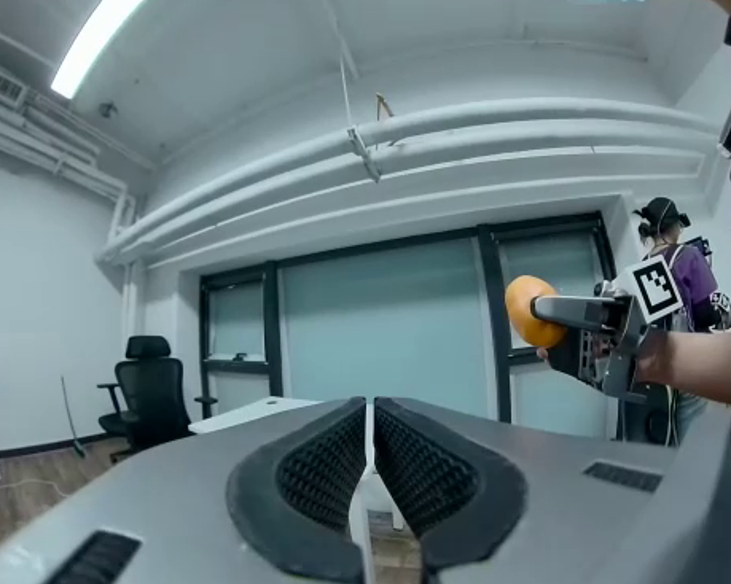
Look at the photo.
1. I want to know how far pixel (164, 194) is from the camera. In centimetres, please. Round it. Don't use digits.
two hundred sixteen centimetres
2. I want to know how far pixel (332, 128) is from the camera. In centimetres, please. Round it. Don't use digits.
one hundred fifty-eight centimetres
3. I want to know how far pixel (518, 347) is from the camera. In centimetres, please. Round it. Don't use digits.
one hundred forty-two centimetres
